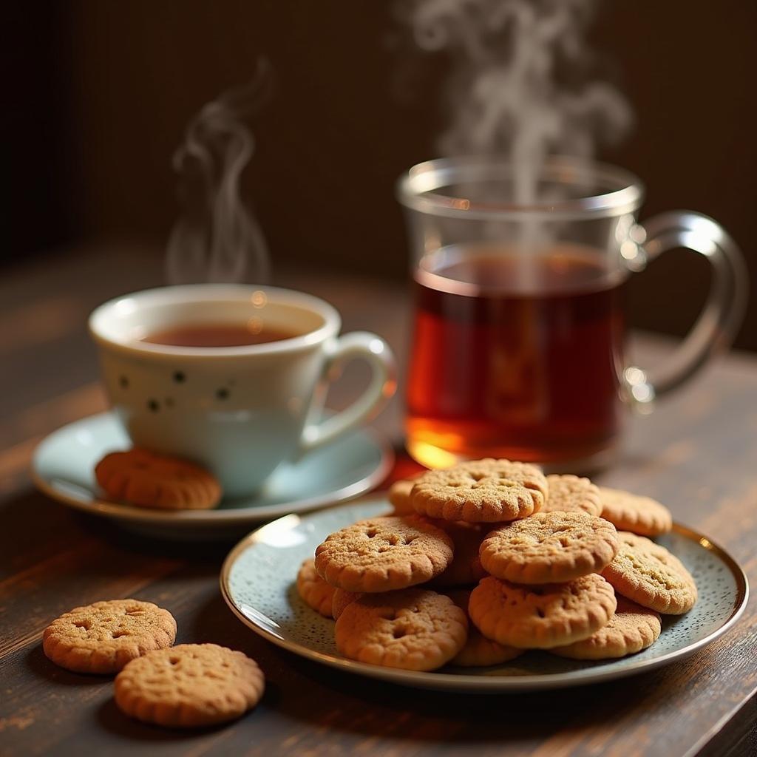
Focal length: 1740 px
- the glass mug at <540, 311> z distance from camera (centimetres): 74.7
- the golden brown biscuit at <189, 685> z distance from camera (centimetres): 55.1
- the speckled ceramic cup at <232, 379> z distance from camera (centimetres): 71.4
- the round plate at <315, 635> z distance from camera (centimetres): 59.0
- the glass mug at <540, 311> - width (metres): 0.149
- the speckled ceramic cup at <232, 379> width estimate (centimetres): 12.3
